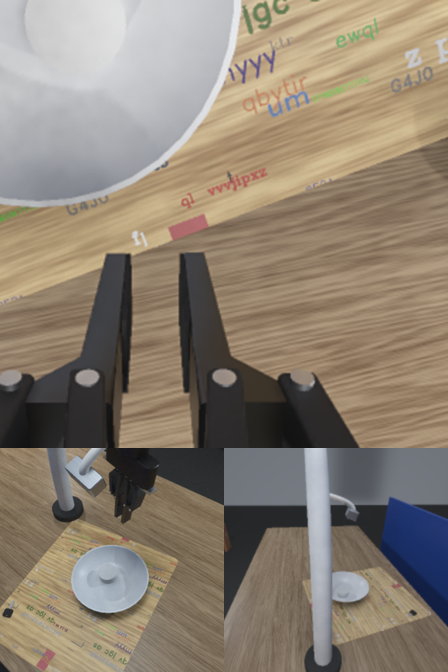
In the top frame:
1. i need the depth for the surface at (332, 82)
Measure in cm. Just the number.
30.4
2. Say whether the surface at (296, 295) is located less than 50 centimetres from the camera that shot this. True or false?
True.
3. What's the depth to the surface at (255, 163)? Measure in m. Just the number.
0.310
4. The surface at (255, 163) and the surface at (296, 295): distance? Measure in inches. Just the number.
3.4
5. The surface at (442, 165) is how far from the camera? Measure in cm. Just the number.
33.6
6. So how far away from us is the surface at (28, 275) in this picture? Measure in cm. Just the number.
30.5
